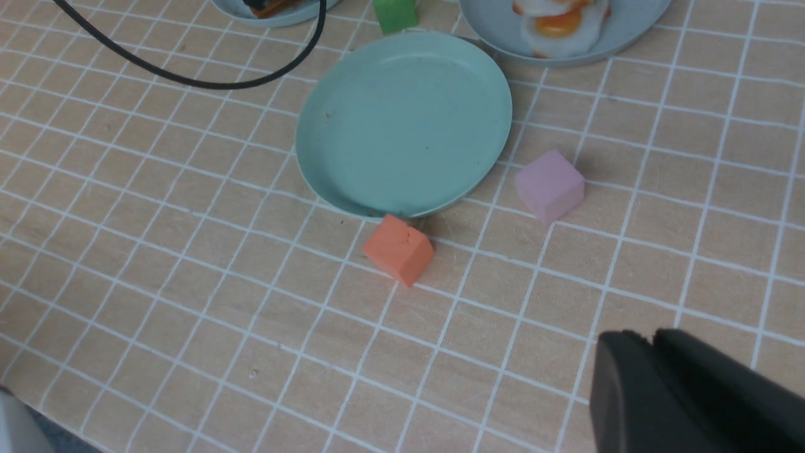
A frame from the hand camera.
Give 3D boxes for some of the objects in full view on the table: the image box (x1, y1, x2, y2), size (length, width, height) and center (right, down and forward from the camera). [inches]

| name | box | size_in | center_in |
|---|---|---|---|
| purple block | [515, 150, 584, 226] | [1.6, 1.5, 1.4] | [4.2, -0.9, 16.4] |
| orange block | [363, 215, 435, 287] | [1.6, 1.5, 1.4] | [0.0, 0.9, 16.7] |
| light green plate | [296, 33, 512, 218] | [7.1, 6.8, 0.6] | [0.0, -3.5, 19.4] |

